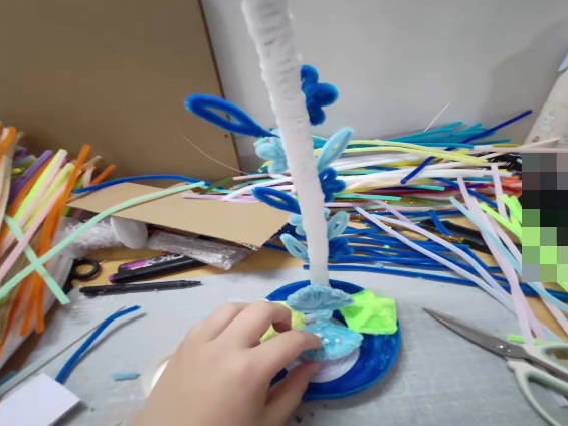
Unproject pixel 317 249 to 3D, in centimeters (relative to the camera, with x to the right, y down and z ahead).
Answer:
(2.8, 4.0, 25.6)

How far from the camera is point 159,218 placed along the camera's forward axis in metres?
0.379

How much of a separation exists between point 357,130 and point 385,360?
0.407 metres

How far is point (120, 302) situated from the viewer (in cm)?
34.4

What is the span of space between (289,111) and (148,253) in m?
0.315

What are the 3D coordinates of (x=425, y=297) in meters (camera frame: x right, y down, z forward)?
(0.139, 0.110, 0.292)

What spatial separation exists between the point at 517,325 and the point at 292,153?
0.272 meters

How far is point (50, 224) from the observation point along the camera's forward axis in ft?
1.208

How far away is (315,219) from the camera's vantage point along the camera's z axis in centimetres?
23.2

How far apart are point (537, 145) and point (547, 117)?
0.147ft

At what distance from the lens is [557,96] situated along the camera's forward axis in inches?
14.80

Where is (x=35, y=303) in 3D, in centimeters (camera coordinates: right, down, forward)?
(-23.7, 11.7, 31.7)

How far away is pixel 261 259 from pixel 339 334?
15.6cm

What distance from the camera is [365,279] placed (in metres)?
0.321

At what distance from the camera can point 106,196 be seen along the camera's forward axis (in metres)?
0.438

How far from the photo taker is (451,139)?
1.441 ft

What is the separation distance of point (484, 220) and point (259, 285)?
0.871ft

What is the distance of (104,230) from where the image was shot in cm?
37.9
